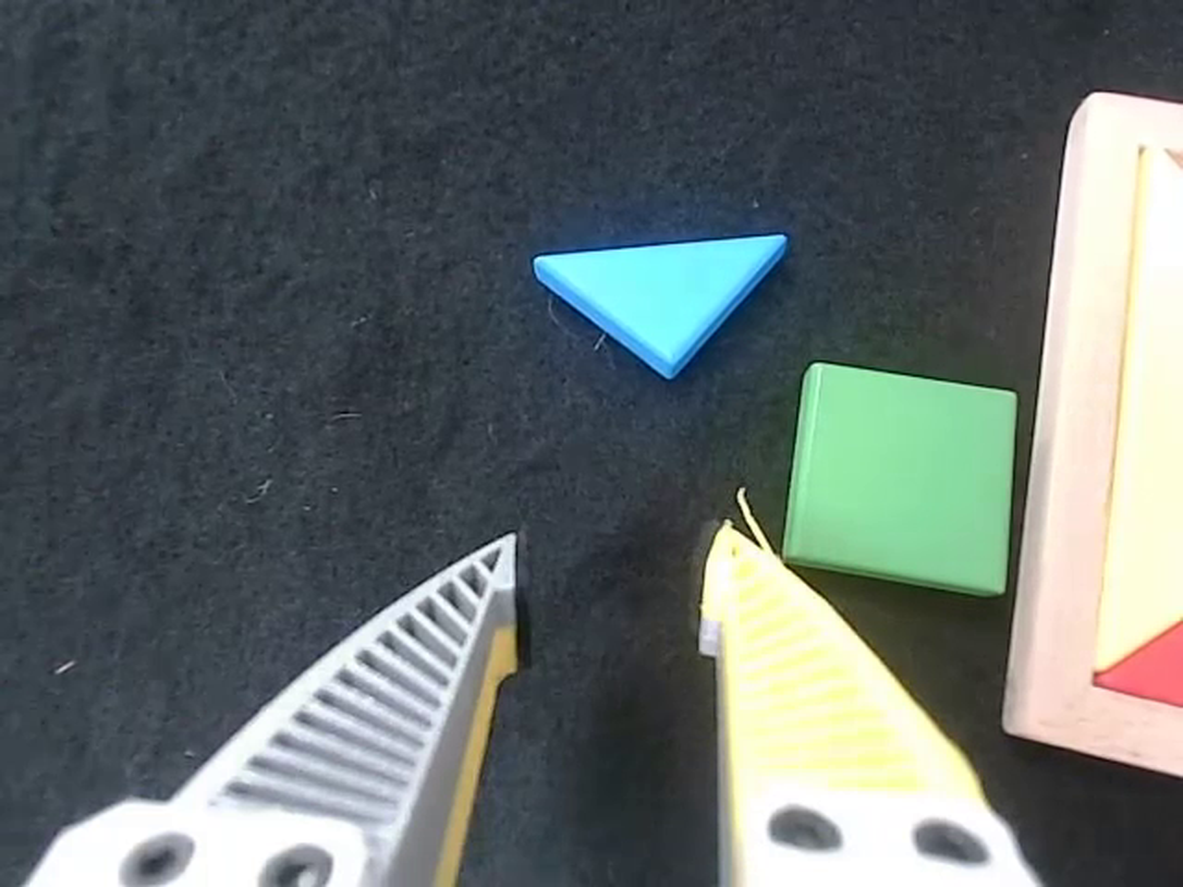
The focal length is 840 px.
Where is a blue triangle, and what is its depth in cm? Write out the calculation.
Position in the image: (666, 292)
Edge pixels: (659, 245), (671, 378)
Apparent span = sqrt((671 - 659)**2 + (378 - 245)**2) = 134 px
Physical span ~ 2.6 cm
Depth = focal length * physical span / apparent span = 840 * 2.6 / 134 = 16.3 cm
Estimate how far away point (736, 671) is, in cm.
9.8
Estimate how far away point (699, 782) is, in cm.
14.2
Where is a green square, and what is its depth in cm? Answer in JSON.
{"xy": [904, 477], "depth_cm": 14.1}
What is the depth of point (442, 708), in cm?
9.4
